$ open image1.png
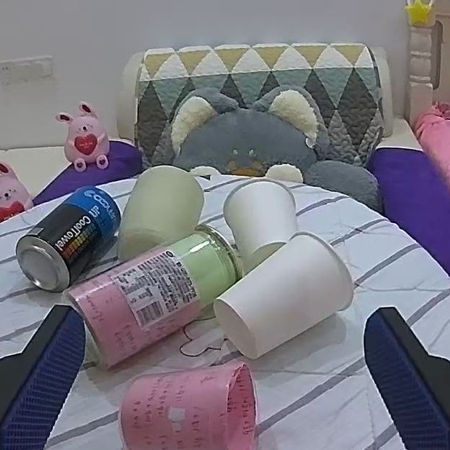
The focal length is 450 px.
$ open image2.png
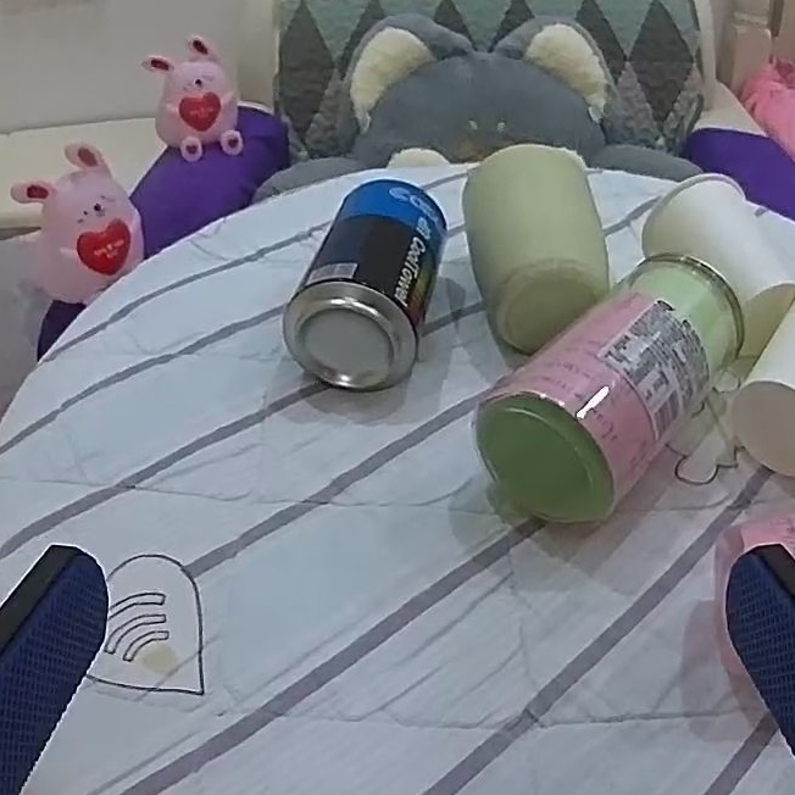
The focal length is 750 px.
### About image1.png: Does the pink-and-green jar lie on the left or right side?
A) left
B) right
A) left

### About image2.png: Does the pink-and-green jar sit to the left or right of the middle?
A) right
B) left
A) right

